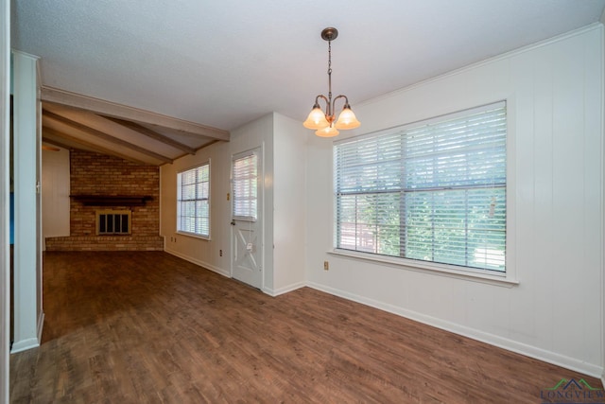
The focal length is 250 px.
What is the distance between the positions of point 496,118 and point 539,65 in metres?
0.48

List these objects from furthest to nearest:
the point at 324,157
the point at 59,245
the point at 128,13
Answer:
the point at 59,245 → the point at 324,157 → the point at 128,13

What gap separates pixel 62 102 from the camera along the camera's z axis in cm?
300

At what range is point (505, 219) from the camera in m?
2.24

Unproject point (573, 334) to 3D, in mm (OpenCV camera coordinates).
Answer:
(2123, 1037, 1933)

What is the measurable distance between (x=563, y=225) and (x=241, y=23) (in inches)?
118

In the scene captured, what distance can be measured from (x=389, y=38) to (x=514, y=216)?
1.87m

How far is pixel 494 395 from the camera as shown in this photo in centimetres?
167

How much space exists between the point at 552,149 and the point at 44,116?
758cm

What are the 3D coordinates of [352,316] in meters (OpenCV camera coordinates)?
(0.57, 1.32, 2.85)

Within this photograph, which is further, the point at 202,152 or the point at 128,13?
the point at 202,152

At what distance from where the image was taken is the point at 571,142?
1946 mm

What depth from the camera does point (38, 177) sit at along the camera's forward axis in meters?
2.49

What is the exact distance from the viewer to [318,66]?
7.93 feet

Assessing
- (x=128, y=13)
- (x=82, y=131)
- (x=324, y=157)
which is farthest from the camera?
(x=82, y=131)

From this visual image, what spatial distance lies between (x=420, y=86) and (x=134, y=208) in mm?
8136

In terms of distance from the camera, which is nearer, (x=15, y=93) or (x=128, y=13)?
(x=128, y=13)

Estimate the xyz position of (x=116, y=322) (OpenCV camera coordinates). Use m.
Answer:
(-2.07, 1.34, 2.74)

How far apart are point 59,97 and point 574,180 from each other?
529 cm

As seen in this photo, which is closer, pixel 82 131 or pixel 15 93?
pixel 15 93

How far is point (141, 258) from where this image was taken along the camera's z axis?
615 centimetres

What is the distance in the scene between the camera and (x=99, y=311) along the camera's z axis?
9.89 feet

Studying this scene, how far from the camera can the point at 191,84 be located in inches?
110
